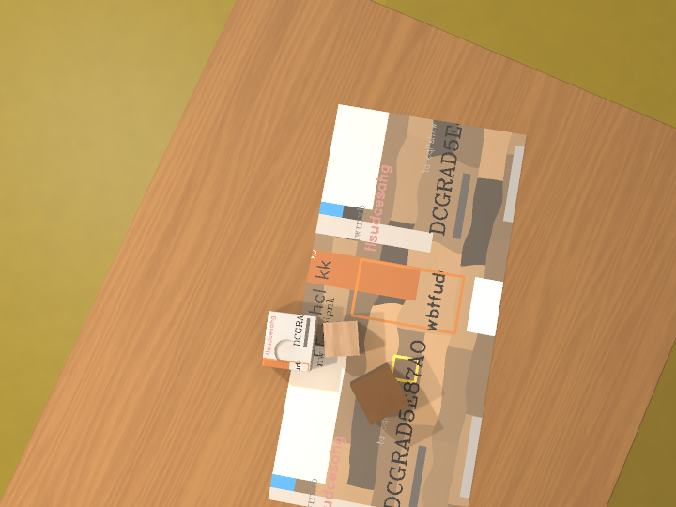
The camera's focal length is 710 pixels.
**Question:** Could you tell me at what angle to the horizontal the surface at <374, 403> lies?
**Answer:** 0°

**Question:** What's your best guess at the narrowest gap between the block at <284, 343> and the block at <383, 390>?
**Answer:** 0.055 m

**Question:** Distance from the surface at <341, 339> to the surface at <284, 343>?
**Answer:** 0.075 m

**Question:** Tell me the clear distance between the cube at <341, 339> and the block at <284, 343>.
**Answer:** 0.009 m

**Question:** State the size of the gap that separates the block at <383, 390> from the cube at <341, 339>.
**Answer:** 0.028 m

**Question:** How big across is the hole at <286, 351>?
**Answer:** 0.031 m

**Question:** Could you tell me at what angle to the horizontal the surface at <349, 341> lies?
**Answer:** 0°

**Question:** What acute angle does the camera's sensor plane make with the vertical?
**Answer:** 85°

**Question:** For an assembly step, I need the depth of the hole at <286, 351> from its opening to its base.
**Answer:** 0.004 m

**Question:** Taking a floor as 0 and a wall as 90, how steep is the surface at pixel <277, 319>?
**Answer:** 0°

